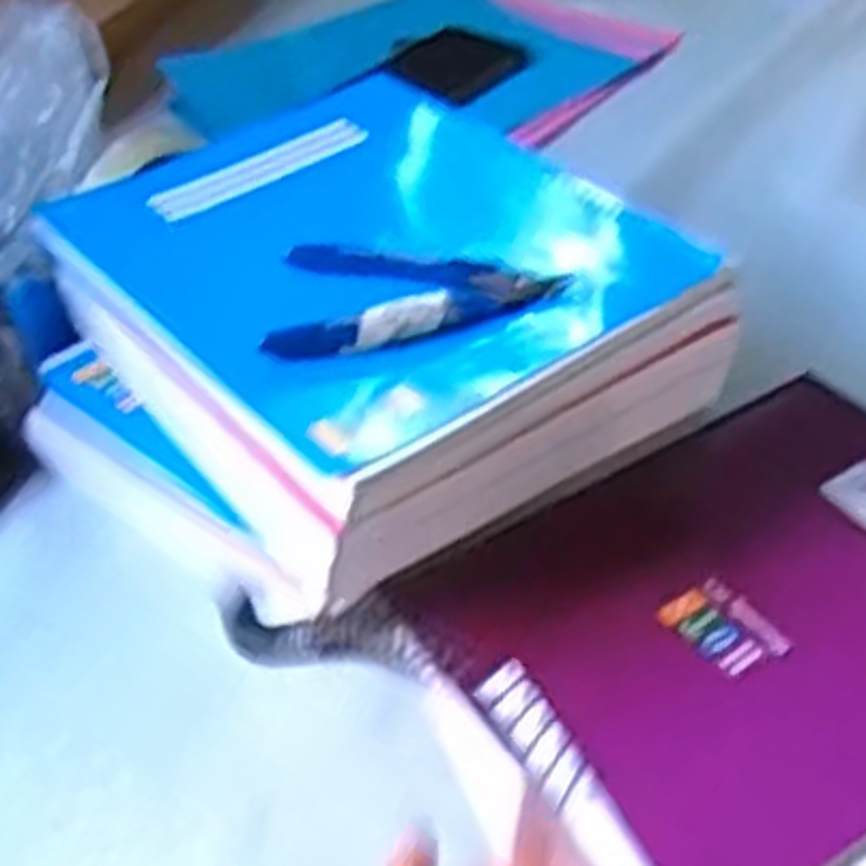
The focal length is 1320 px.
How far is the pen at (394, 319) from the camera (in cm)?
51.4
